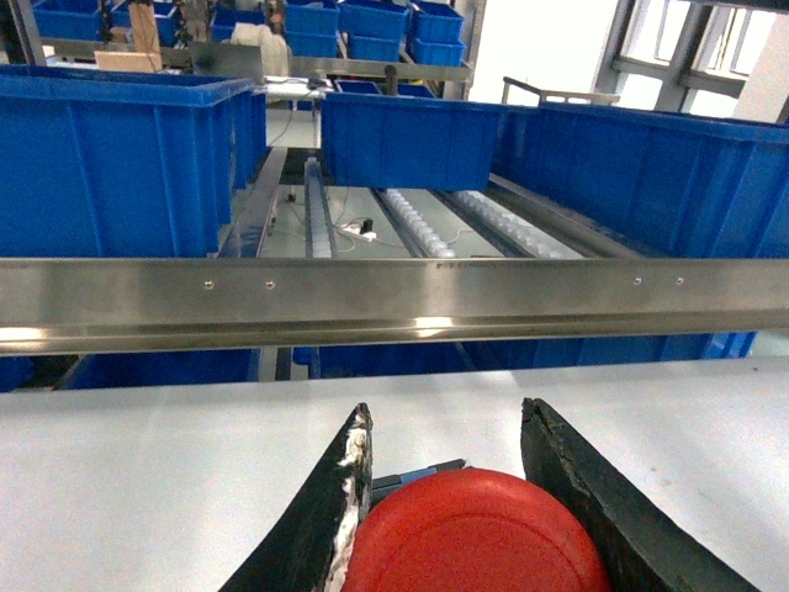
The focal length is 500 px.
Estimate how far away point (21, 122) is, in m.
0.39
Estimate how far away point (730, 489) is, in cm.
52.5
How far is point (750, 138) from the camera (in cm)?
54.0
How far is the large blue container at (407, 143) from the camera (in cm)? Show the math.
True size ≈ 32.5 cm
Opposite edges: (323, 137), (492, 149)
Apparent size = √((492 − 323)² + (149 − 137)²) = 169 px
Depth = focal length × true size / apparent size = 500 × 32.5 / 169 = 96.2 cm
